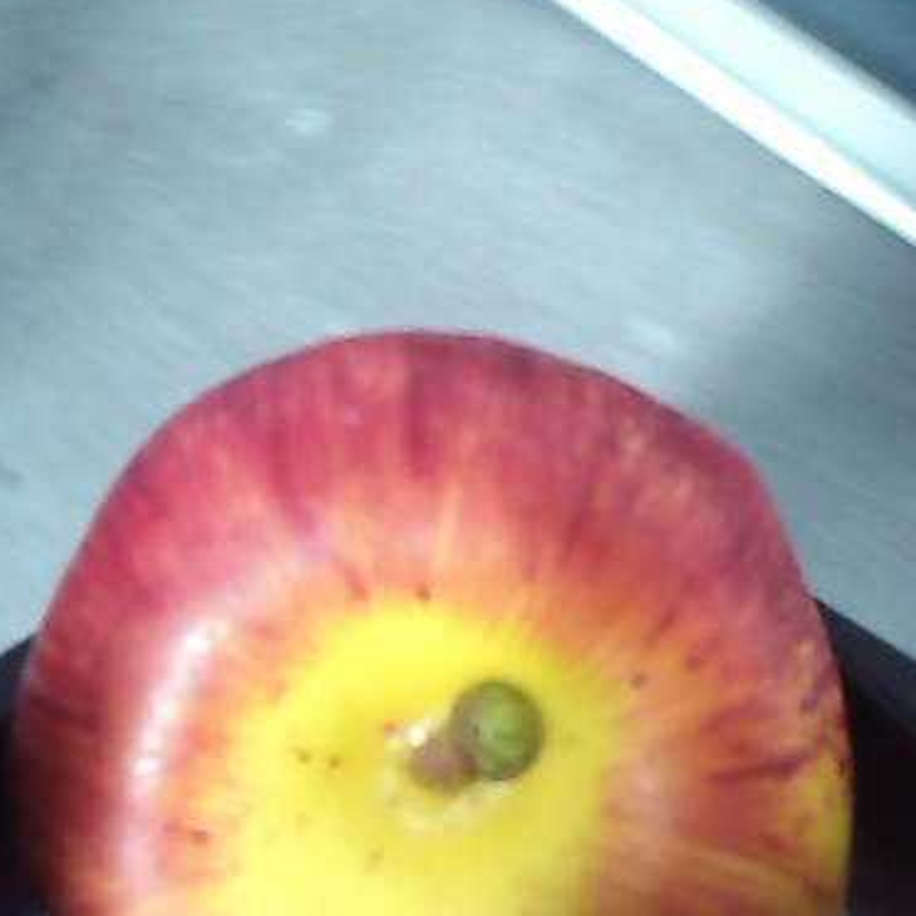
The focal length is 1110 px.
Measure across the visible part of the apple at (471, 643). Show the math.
Real size ≈ 6.1 cm
Opposite edges: (35, 643), (828, 643)
Apparent size = 828 - 35 = 793 px
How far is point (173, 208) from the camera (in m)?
0.330
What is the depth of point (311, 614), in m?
0.077
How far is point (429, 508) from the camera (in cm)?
7.8
